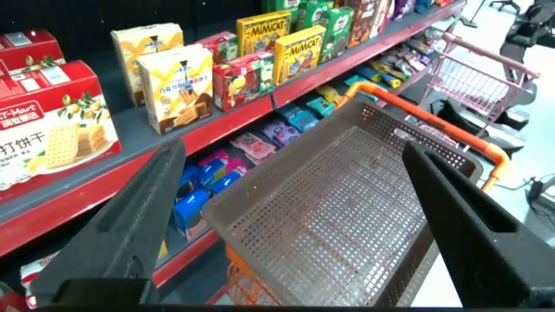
Give the depth of pixel (x=473, y=267) relative to the camera. Answer: Approx. 8.1 cm.
Please report the distance between the lens and pixel (x=312, y=242). Answer: Approx. 59.0 cm.
How far off is pixel (x=28, y=165) from whoever took this picture? Answer: Approx. 39.2 cm.
For this photo, is pixel (x=381, y=138) or pixel (x=385, y=262) closer to the camera? Answer: Pixel (x=385, y=262).
What is the distance between the camera and pixel (x=51, y=159)? Answer: Approx. 41.3 cm.
